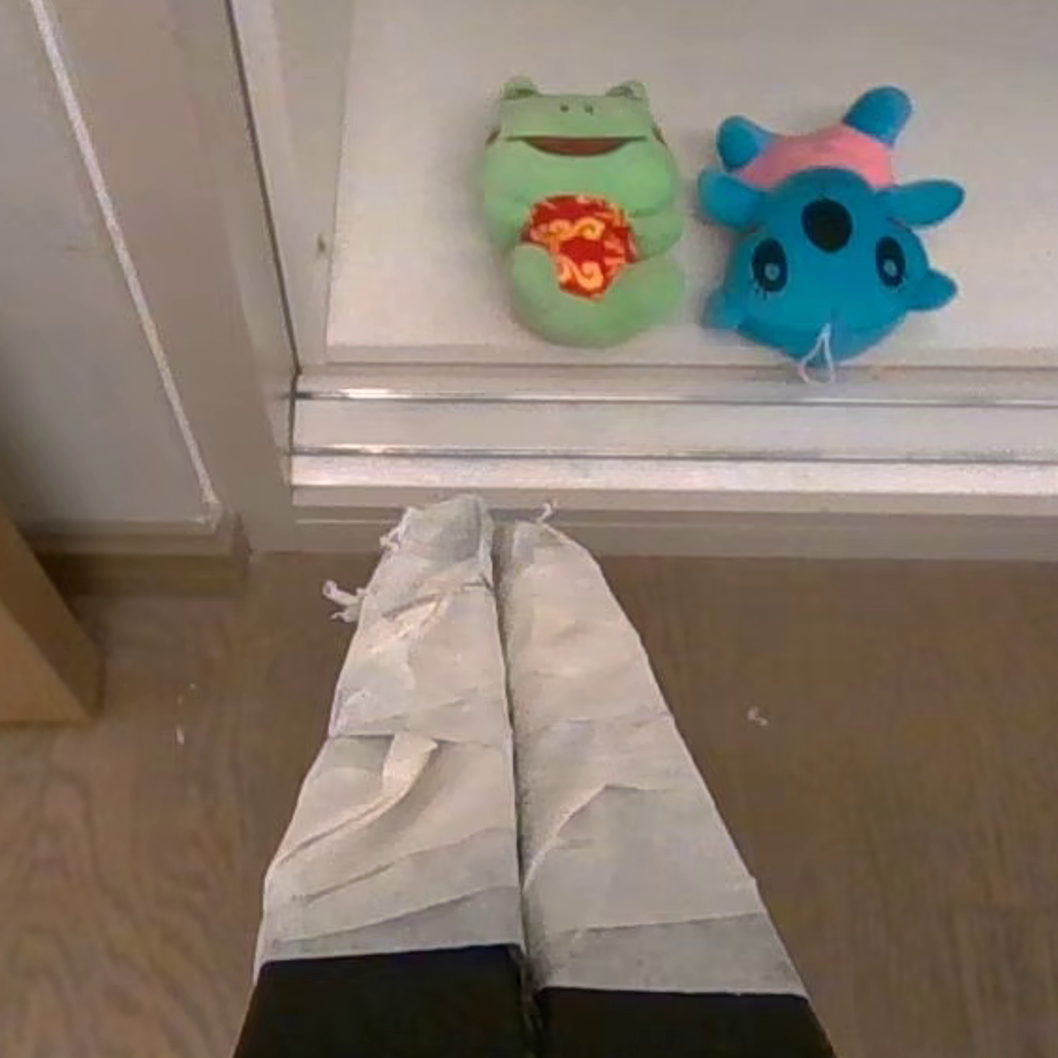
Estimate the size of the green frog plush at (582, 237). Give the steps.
True size: about 16.0 cm
Edge pixels: (582, 96), (582, 346)
Size in pixels = 346 - 96 = 250 px
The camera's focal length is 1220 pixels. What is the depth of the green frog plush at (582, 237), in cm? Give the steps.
Distance from the camera = focal length * true size / size in pixels = 1220 * 16.0 / 250 = 78.1 cm
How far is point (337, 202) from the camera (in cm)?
84.8
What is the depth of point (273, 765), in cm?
76.7
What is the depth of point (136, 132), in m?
0.485
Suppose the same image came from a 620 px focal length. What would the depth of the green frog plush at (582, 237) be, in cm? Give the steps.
Distance from the camera = focal length * true size / size in pixels = 620 * 16.0 / 250 = 39.7 cm
